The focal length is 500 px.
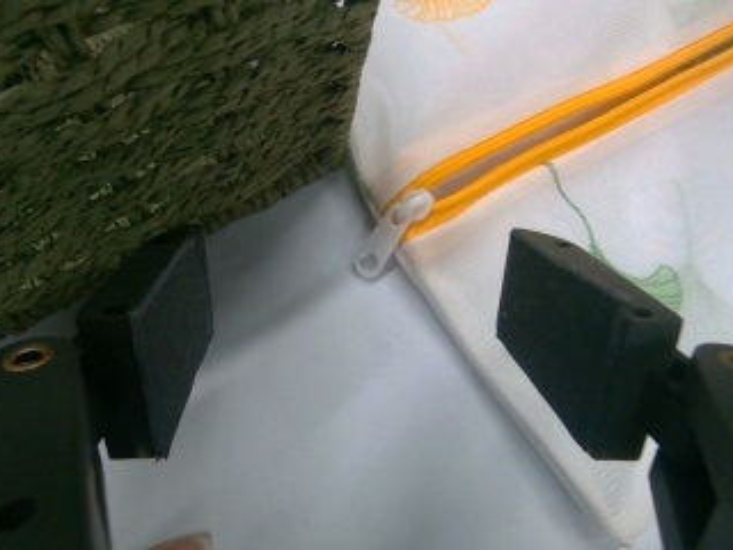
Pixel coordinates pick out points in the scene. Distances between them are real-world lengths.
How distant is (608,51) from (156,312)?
0.18 m

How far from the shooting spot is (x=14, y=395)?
0.06 metres

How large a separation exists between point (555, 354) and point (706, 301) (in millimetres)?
87

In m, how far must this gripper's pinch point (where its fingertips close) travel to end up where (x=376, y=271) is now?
0.03

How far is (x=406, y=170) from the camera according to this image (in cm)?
15.2

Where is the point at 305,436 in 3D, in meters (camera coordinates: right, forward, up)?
(-0.015, 0.121, -0.040)

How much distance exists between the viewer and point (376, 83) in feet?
0.53

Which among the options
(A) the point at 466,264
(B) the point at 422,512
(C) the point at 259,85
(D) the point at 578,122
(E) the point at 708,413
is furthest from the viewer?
(D) the point at 578,122

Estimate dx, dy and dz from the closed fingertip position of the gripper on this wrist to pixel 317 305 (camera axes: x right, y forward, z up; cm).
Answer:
(-0.9, 2.6, -1.3)

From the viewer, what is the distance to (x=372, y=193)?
147mm

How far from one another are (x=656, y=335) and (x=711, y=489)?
0.068 ft

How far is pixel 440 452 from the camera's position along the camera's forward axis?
0.12 m

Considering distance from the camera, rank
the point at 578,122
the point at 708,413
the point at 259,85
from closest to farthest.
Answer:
the point at 708,413
the point at 259,85
the point at 578,122

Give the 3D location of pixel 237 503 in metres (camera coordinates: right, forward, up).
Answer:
(-0.030, 0.113, -0.053)

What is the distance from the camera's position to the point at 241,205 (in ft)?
0.43

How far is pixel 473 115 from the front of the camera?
6.45 inches

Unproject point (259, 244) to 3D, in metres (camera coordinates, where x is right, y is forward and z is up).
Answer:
(-0.030, 0.137, 0.009)

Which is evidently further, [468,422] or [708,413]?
[468,422]

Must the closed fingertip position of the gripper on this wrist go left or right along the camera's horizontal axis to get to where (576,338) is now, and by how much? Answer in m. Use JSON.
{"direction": "right", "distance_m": 0.040}

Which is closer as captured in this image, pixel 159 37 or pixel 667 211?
pixel 159 37

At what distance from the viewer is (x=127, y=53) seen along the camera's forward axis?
0.07 m

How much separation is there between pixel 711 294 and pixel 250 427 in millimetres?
136

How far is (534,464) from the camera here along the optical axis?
128 millimetres

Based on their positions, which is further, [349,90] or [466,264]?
[466,264]

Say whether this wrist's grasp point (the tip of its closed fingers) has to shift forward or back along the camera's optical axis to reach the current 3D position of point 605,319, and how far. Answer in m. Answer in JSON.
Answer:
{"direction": "back", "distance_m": 0.028}

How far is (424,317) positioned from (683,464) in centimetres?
7.2

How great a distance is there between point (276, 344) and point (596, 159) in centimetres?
11.7
